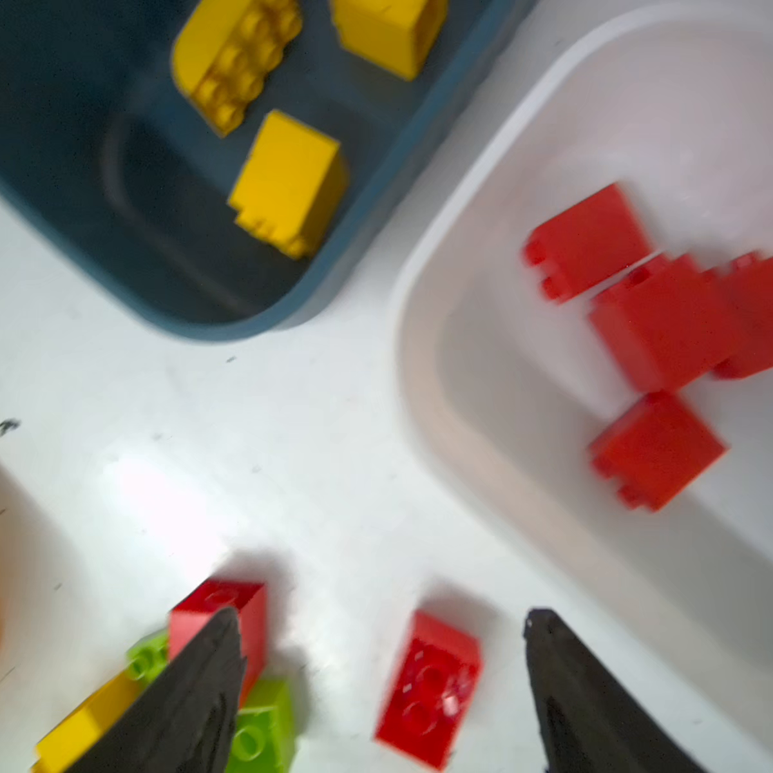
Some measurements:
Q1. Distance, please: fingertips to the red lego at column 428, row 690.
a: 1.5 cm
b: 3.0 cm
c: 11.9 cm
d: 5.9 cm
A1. c: 11.9 cm

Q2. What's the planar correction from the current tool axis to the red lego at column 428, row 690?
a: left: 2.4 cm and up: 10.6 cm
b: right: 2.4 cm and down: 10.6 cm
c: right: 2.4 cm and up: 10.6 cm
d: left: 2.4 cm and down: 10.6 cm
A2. b: right: 2.4 cm and down: 10.6 cm

